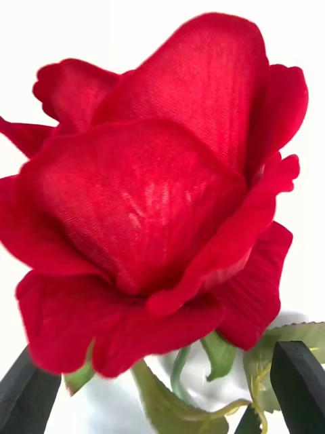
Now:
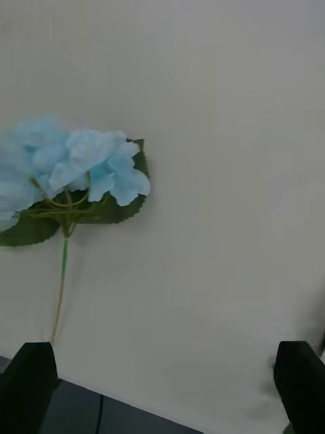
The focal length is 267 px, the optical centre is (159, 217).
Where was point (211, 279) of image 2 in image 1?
out of view
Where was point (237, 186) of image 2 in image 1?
out of view
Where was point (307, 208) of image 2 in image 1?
out of view
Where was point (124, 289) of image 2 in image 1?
out of view
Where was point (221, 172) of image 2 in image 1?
out of view
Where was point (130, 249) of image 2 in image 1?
out of view
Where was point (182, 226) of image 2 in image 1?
out of view
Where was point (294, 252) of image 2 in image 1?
out of view
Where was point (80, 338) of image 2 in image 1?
out of view
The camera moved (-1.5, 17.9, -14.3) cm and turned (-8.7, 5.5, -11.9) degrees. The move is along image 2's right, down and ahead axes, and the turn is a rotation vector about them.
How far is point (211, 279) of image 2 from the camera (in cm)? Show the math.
Match in image 1: out of view, so can't triangulate
Estimated depth ≈ 30.5 cm
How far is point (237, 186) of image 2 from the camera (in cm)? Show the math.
Match in image 1: out of view, so can't triangulate
Estimated depth ≈ 28.4 cm
